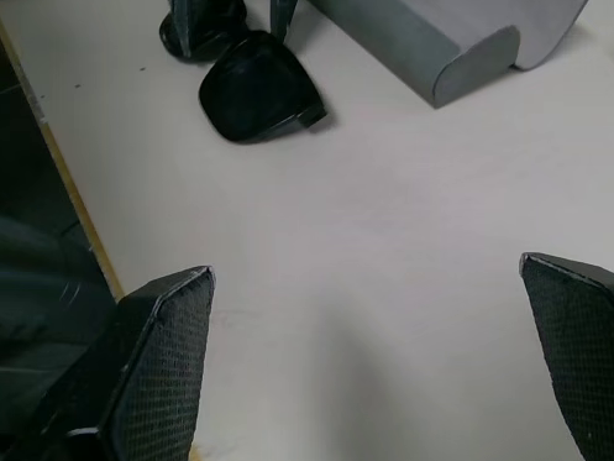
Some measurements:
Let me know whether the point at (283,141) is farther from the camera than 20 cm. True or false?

True.

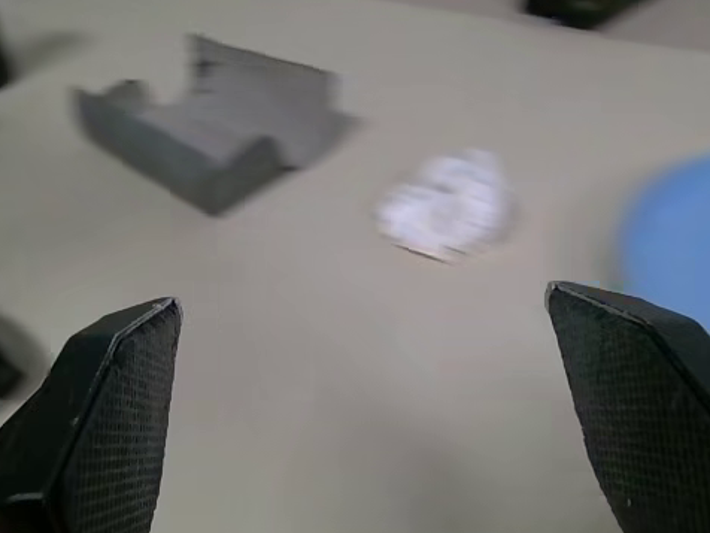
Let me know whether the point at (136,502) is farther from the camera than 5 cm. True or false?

True.

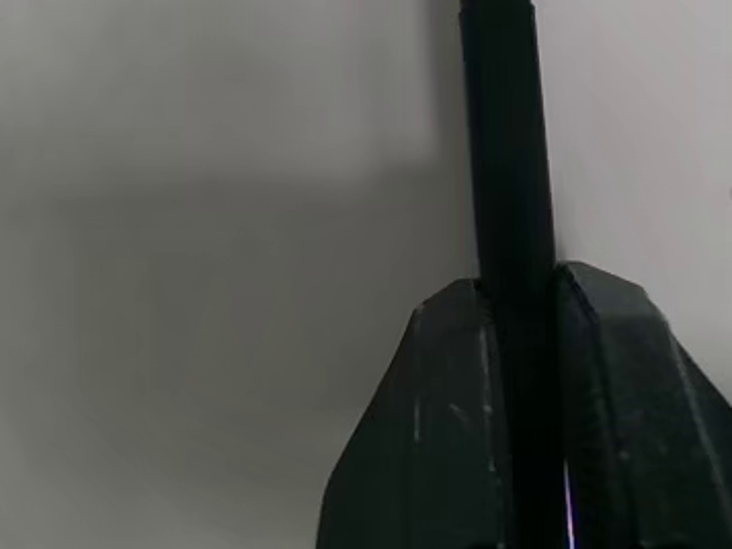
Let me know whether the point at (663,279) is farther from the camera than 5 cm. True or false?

True.

